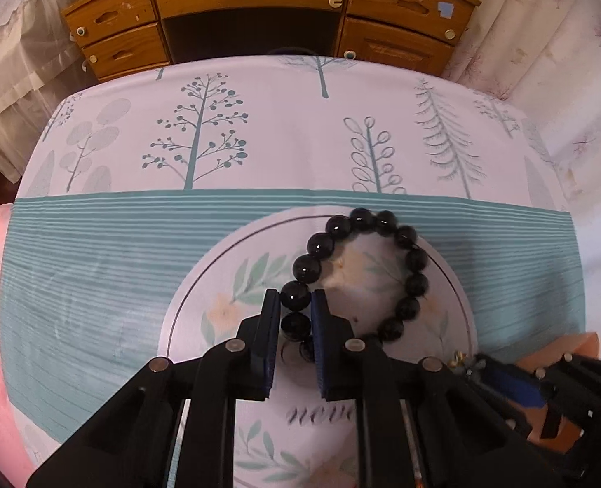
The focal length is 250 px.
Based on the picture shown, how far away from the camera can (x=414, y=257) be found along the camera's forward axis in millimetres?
143

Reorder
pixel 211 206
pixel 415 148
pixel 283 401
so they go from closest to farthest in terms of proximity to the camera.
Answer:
pixel 283 401 → pixel 211 206 → pixel 415 148

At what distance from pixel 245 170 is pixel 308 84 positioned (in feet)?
0.345

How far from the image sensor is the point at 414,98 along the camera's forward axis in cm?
19.7

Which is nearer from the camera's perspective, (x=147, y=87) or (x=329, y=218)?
(x=329, y=218)

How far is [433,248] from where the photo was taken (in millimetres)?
156

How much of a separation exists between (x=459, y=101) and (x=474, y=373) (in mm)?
261

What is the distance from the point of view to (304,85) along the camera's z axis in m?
0.190

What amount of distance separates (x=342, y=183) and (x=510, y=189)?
0.575ft

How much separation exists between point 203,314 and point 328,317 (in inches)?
3.04

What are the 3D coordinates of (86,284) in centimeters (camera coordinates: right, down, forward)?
(-15.2, 3.2, 13.2)

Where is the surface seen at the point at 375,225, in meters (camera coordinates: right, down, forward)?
(0.046, -0.011, 0.151)

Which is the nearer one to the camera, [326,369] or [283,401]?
[326,369]

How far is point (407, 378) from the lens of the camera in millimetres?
67

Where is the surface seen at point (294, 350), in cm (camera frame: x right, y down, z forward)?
(-0.3, 6.0, 13.4)

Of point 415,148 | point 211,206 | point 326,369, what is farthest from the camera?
point 415,148

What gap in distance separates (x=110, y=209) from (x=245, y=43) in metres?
0.655

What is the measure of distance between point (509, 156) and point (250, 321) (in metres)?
0.290

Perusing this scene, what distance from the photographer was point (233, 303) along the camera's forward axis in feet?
0.456

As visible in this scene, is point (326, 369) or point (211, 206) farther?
point (211, 206)

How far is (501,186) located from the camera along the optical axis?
17.8 centimetres

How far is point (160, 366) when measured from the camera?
0.067 metres

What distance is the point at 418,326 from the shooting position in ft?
0.463
